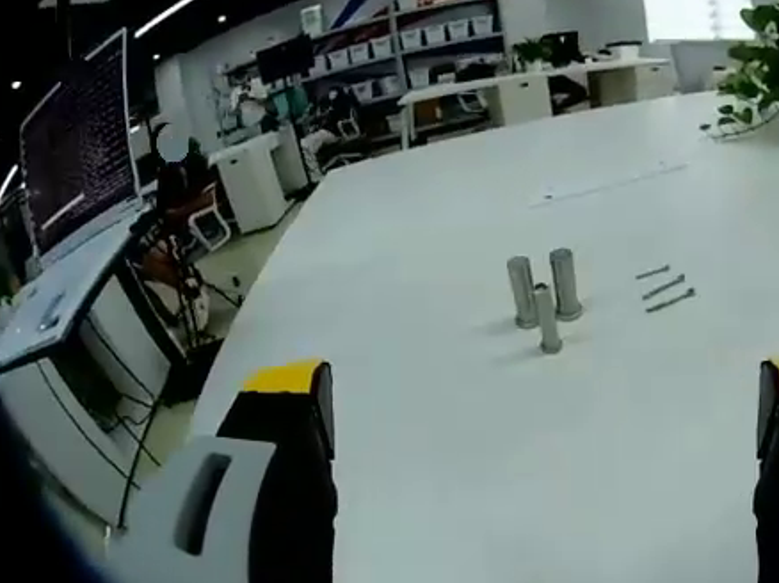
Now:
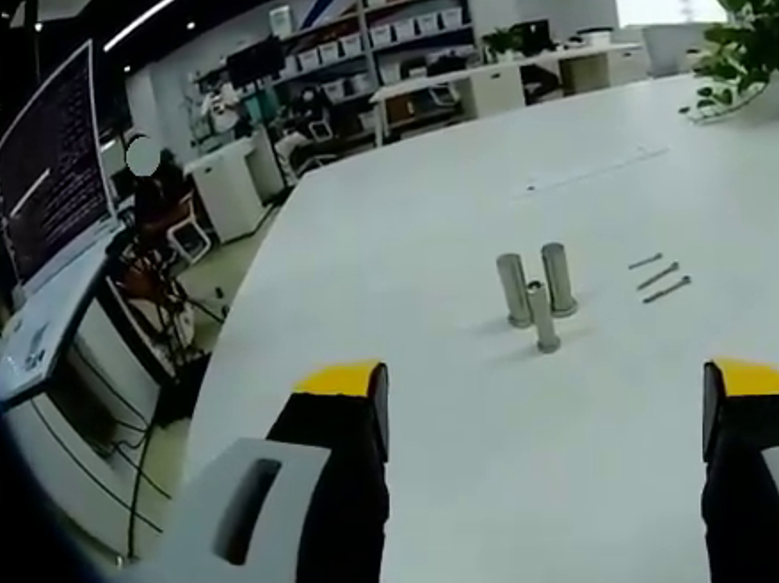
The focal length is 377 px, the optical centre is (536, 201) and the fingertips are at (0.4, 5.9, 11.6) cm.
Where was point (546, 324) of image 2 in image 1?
[550, 326]
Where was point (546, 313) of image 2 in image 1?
[551, 316]
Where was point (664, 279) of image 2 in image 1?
[669, 291]
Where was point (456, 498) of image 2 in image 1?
[450, 492]
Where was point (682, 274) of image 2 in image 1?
[687, 286]
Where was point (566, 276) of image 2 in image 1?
[573, 281]
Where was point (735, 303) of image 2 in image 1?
[739, 315]
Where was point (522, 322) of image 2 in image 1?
[527, 323]
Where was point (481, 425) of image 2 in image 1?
[480, 420]
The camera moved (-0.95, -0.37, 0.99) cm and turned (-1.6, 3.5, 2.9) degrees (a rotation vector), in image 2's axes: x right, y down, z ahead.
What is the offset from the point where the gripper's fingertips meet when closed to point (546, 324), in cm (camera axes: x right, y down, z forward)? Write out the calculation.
Match in image 1: (550, 326)
Lens distortion: small
Corrected for the turn = (550, 326) rotated by (1.6, -3.5, -2.9) degrees = (533, 314)
Shift in x = 533 - 546 = -13 px
Pixels from centre = 533 - 536 = -3 px
Depth = (focal length · move right - pixels from centre · move ahead) / shift = (377 · (-0.95) - (-3) · 0.99) / (-13) = (-358.15 - (-2.97)) / (-13) = -355.18 / (-13) = 27.3 cm
Right of the camera ≈ 0.8 cm
Down from the camera ≈ 9.3 cm
From the fingertips = (right, down, depth) - fingertips = (0.8, 9.3, 27.3) - (0.4, 5.9, 11.6) = (0.4, 3.4, 15.7) cm
Would the fingertips close on that exact spot? no
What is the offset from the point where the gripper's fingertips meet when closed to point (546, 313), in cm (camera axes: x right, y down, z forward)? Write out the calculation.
Match in image 1: (551, 316)
Lens distortion: small
Corrected for the turn = (551, 316) rotated by (1.6, -3.5, -2.9) degrees = (533, 304)
Shift in x = 533 - 546 = -13 px
Pixels from centre = 533 - 536 = -3 px
Depth = (focal length · move right - pixels from centre · move ahead) / shift = (377 · (-0.95) - (-3) · 0.99) / (-13) = (-358.15 - (-2.97)) / (-13) = -355.18 / (-13) = 27.3 cm
Right of the camera ≈ 0.8 cm
Down from the camera ≈ 8.4 cm
From the fingertips = (right, down, depth) - fingertips = (0.8, 8.4, 27.3) - (0.4, 5.9, 11.6) = (0.4, 2.5, 15.7) cm
Would the fingertips close on that exact spot? no
